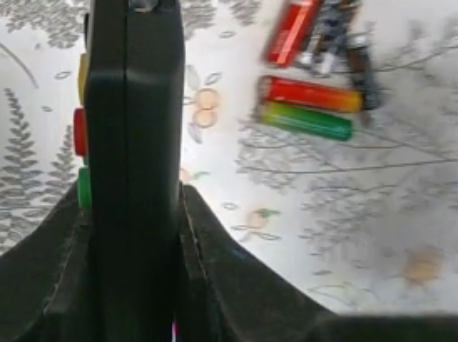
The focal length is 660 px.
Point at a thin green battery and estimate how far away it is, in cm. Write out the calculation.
Position in the image: (278, 114)
Edge pixels: (257, 110), (351, 130)
Size in pixels = √((351 - 257)² + (130 - 110)²) = 96 px
True size ≈ 4.3 cm
Distance from the camera = focal length × true size / size in pixels = 660 × 4.3 / 96 = 29.6 cm
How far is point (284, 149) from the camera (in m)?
0.286
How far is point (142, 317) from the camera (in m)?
0.102
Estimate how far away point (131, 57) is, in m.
0.085
